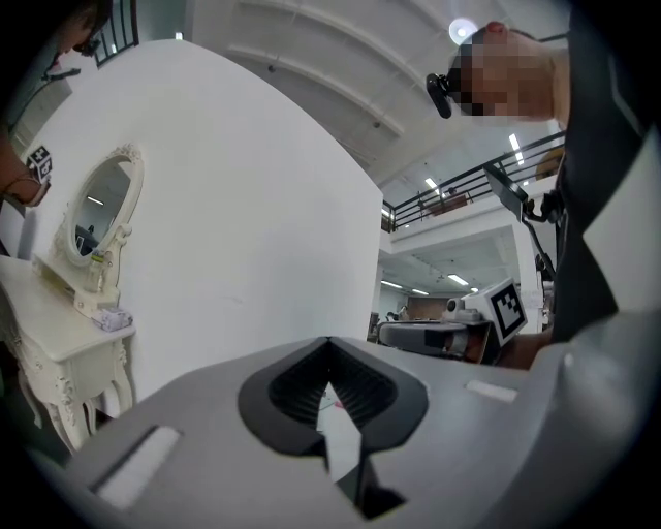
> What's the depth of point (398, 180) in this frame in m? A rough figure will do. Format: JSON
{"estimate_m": 5.32}
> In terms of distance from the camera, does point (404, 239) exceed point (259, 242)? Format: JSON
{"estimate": true}
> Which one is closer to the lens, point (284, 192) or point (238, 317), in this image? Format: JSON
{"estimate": "point (238, 317)"}
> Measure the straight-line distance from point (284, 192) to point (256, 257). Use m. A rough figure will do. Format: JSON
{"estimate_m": 0.40}
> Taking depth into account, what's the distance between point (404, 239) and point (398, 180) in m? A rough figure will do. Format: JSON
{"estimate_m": 3.72}
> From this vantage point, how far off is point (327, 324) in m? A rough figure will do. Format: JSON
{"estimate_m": 0.82}
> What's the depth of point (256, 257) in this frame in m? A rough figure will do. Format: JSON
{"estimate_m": 0.70}
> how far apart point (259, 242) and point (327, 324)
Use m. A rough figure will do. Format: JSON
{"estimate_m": 0.56}
